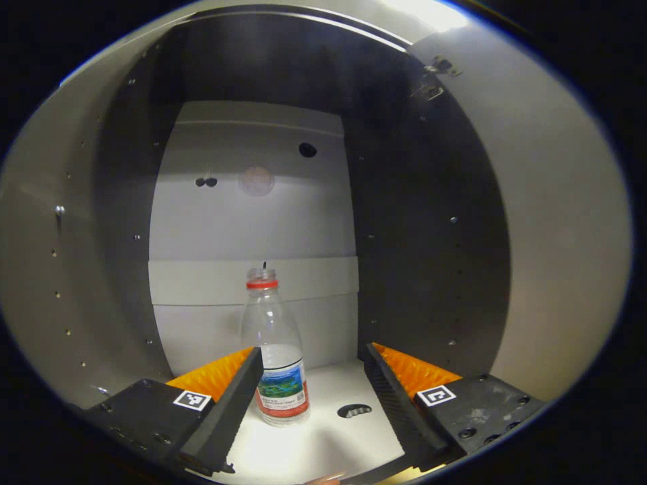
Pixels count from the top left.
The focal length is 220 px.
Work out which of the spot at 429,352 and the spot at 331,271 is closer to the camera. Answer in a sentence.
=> Comparing the spot at 429,352 with the spot at 331,271, the nearer to the camera is the spot at 429,352.
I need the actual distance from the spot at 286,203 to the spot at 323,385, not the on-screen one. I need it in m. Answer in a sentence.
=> The direct distance between the spot at 286,203 and the spot at 323,385 works out to 0.357 meters.
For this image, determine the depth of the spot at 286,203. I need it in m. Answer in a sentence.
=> From the viewpoint of this photo, the spot at 286,203 is 0.349 meters away.
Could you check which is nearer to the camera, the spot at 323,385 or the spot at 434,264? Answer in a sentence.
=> Checking the spot at 323,385 against the spot at 434,264, the one with less depth is the spot at 434,264.
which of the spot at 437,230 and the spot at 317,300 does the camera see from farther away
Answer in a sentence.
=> Comparing the spot at 317,300 and the spot at 437,230, the more distant object is the spot at 317,300.
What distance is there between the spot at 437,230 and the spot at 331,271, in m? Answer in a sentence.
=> The real-world distance between the spot at 437,230 and the spot at 331,271 is approximately 0.190 meters.
